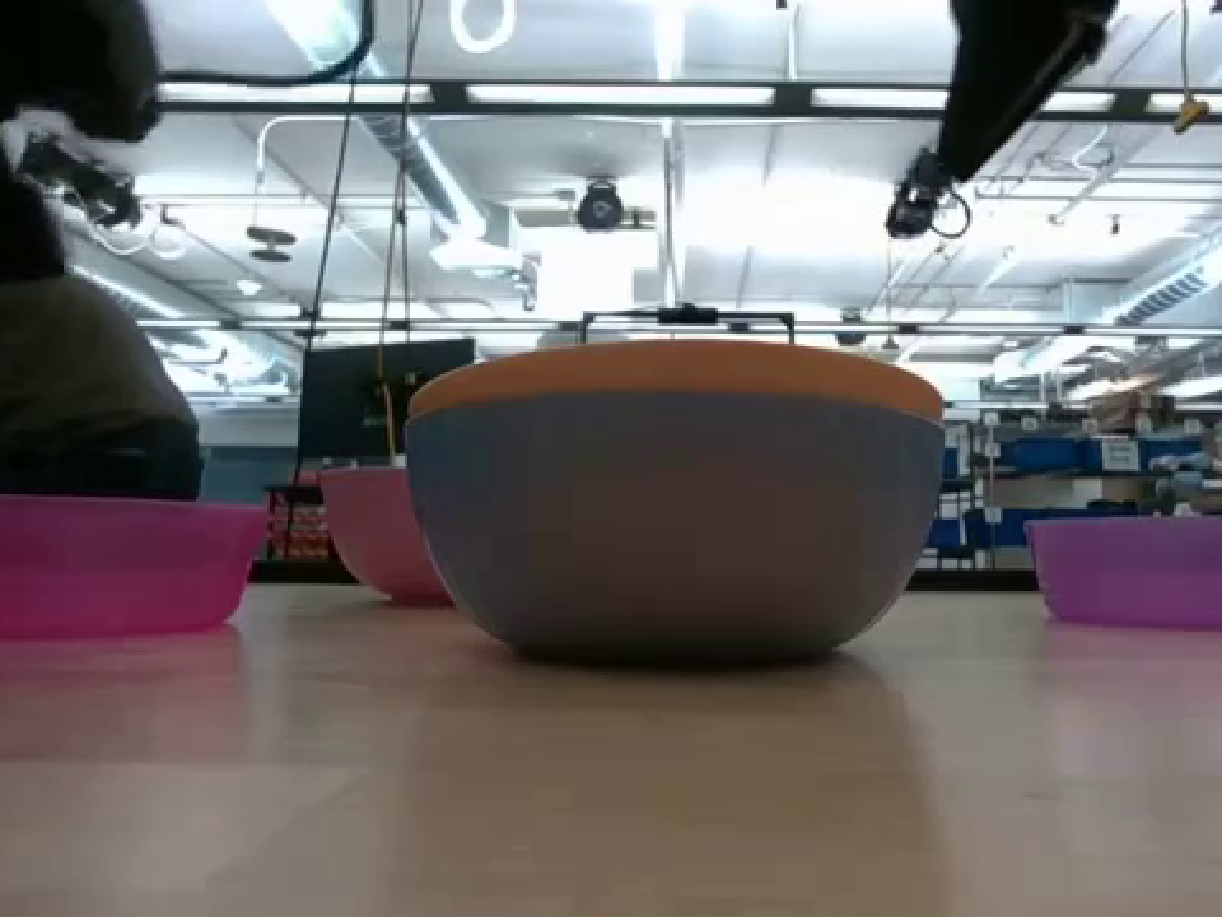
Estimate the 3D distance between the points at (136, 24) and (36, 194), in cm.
8.4
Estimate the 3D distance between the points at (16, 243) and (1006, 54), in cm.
44.4
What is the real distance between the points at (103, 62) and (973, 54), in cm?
35.8
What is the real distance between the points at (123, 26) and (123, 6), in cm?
0.8
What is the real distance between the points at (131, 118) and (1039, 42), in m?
0.387
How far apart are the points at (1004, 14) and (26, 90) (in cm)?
40.1
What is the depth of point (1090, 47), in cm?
40.9
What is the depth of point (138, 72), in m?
0.343
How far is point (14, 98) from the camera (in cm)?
34.5
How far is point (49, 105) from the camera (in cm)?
34.1
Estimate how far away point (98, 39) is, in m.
0.324
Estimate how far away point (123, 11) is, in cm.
32.7
